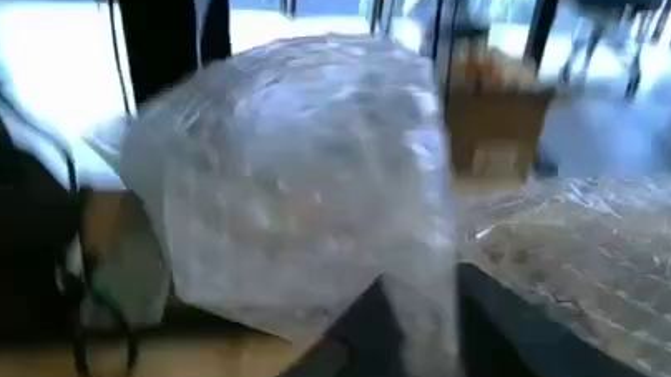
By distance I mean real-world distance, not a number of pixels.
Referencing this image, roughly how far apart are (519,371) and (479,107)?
163.7 centimetres

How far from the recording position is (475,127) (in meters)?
1.66

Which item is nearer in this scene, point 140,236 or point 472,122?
point 140,236

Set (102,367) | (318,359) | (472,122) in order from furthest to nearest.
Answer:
(472,122) > (102,367) > (318,359)

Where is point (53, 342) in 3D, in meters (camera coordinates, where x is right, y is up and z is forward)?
(-0.179, -0.099, 0.359)

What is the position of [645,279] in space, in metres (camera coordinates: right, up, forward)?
(0.083, -0.025, 0.137)

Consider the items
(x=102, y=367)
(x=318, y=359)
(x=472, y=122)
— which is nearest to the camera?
(x=318, y=359)

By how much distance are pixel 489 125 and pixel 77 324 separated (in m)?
1.48

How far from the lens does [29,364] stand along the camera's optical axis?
346 mm

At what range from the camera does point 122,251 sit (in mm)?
397

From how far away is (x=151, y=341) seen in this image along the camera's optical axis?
359 mm

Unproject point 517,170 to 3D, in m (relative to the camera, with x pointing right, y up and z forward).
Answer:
(0.615, 0.062, 1.771)

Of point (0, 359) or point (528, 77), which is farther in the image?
point (528, 77)

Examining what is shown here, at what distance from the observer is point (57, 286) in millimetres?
354

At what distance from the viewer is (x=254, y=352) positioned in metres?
0.35

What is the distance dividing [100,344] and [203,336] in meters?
0.06

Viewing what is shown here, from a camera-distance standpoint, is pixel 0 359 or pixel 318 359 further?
pixel 0 359

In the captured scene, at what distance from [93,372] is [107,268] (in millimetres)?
72

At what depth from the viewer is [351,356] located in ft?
0.22

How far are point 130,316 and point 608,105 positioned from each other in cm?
258.2

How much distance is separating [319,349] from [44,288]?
0.34 m

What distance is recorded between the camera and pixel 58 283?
0.35 m

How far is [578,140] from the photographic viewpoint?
85.11 inches
